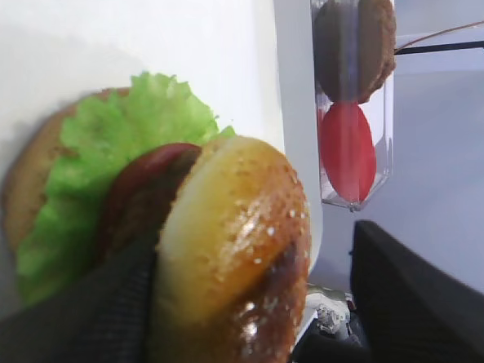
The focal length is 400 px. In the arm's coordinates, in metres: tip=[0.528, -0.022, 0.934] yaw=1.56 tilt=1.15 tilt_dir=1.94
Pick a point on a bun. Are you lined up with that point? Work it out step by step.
Bun: at (235, 257)
Going straight down, the gripper lands at: (264, 264)
Error right in the picture ≈ -0.026 m
Error up in the picture ≈ 0.009 m
Picture right, in the arm's axes = (cos(yaw), sin(yaw)) = (cos(1.56), sin(1.56)) = (0.011, 1.000)
Picture up, in the arm's axes = (-sin(yaw), cos(yaw)) = (-1.000, 0.011)
Move = error right × picture right + error up × picture up = -0.026 × (0.011, 1.000) + 0.009 × (-1.000, 0.011) = (-0.009, -0.026) m
Goal = tip + move = (0.528, -0.022) + (-0.009, -0.026) = (0.519, -0.048) m
Length of the move = √((-0.009)² + (-0.026)²) = 0.028 m
Lined up (within 0.02 m)? 0.028 ≥ 0.02, so no
